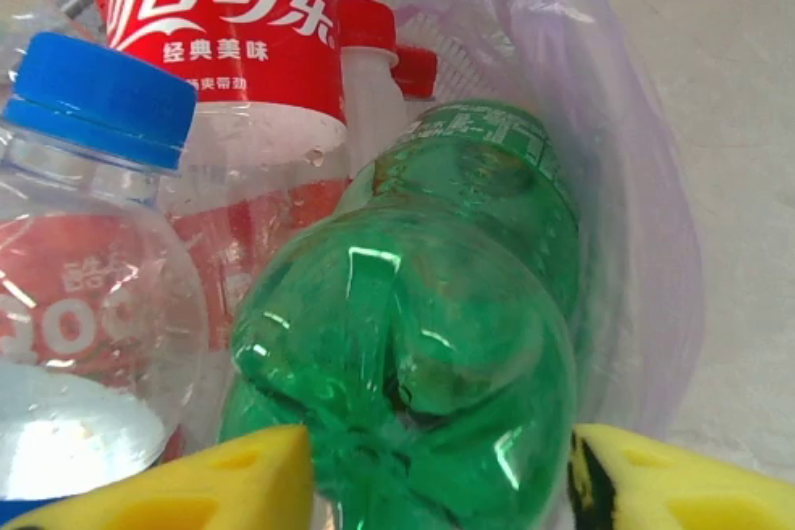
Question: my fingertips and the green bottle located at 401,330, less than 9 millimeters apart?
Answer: no

